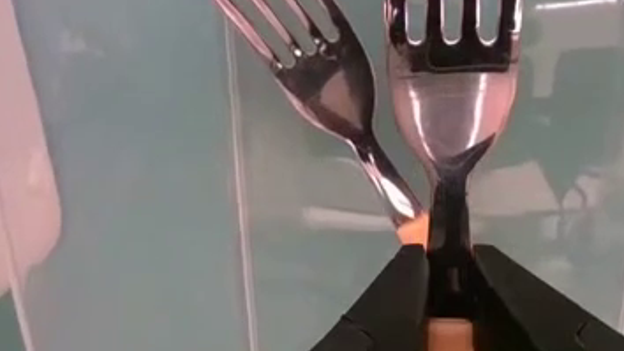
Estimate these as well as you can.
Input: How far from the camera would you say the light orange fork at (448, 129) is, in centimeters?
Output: 10
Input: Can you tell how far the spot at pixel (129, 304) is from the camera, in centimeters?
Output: 21
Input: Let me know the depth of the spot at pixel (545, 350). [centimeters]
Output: 7
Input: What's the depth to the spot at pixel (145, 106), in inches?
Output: 7
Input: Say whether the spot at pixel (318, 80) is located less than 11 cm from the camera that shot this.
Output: no
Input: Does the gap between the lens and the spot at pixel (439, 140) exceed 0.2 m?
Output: no
